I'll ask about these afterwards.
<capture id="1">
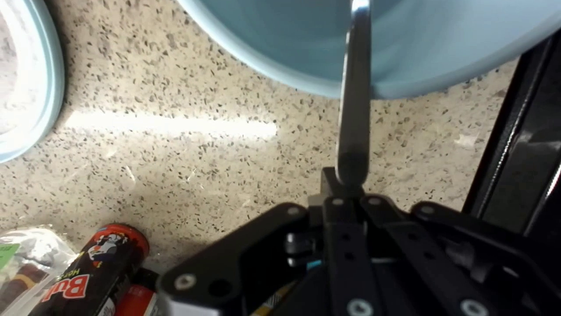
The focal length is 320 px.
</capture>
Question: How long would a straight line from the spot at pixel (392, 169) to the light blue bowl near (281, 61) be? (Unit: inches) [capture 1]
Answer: 5.6 inches

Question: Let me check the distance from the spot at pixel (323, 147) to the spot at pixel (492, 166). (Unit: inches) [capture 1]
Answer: 4.8 inches

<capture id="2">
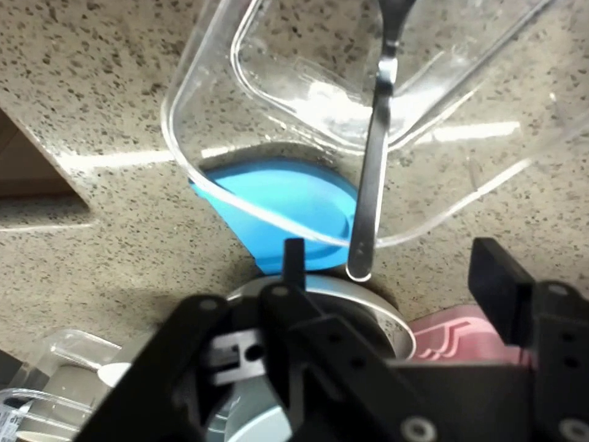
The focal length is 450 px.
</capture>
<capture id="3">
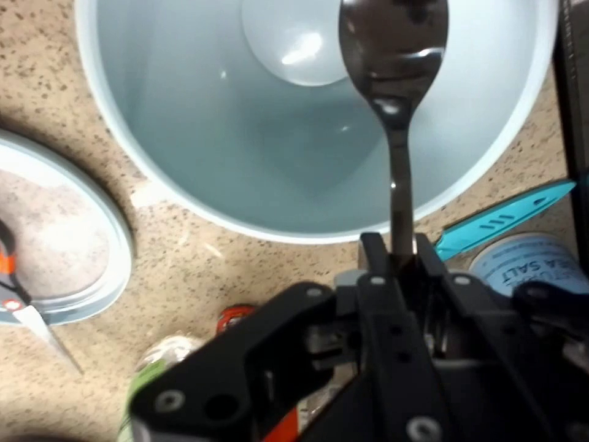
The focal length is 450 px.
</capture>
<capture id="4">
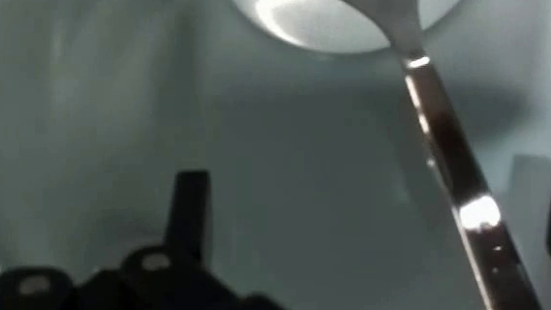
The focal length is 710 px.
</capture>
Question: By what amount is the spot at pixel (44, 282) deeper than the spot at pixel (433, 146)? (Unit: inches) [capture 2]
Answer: 8.2 inches

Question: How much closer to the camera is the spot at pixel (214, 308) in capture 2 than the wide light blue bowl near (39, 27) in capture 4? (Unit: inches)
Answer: 0.9 inches

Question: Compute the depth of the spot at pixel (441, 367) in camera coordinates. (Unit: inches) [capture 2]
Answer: 3.8 inches

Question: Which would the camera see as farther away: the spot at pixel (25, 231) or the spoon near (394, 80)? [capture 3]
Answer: the spot at pixel (25, 231)

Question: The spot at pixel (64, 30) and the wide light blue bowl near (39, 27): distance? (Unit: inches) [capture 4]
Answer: 0.3 inches

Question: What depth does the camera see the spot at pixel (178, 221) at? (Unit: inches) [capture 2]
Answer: 13.3 inches

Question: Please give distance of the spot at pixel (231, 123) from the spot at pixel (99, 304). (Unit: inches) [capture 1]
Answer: 6.2 inches

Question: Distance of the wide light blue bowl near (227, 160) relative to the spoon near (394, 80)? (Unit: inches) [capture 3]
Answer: 3.9 inches

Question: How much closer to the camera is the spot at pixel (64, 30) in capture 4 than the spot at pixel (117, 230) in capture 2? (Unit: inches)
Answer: 8.6 inches

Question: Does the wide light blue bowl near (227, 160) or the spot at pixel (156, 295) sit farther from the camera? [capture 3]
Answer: the spot at pixel (156, 295)

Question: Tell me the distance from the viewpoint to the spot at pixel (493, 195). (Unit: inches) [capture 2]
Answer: 10.5 inches

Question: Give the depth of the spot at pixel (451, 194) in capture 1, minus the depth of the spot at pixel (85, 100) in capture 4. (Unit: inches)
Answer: 4.1 inches

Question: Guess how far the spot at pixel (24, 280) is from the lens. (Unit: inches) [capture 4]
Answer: 4.3 inches

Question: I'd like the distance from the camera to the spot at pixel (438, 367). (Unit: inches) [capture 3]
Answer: 3.7 inches

